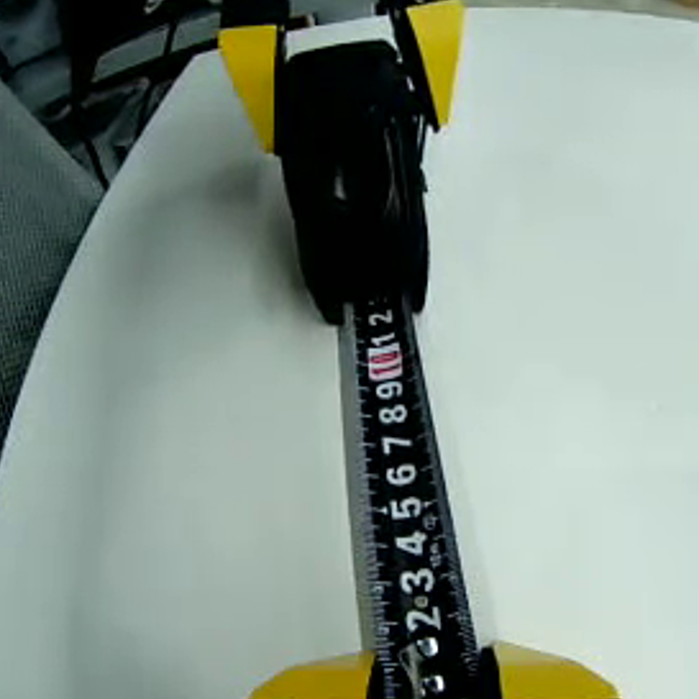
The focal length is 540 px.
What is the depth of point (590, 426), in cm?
16.2
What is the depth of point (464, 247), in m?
0.214
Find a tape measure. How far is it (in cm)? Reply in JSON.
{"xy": [410, 582], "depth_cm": 12.9}
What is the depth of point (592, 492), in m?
0.149
